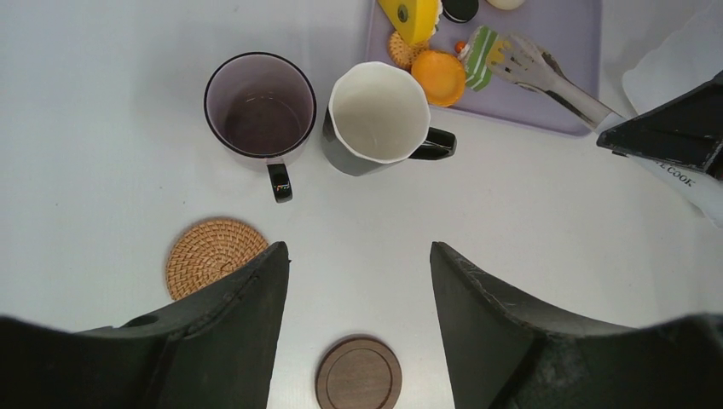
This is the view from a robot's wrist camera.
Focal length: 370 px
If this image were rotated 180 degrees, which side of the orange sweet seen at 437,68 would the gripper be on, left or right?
right
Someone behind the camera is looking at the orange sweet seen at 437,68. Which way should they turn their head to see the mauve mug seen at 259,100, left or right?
left
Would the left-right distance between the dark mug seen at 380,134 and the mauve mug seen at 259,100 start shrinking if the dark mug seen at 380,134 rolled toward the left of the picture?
yes
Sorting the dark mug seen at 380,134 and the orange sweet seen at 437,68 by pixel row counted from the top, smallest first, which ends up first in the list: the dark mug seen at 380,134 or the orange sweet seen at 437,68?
the orange sweet
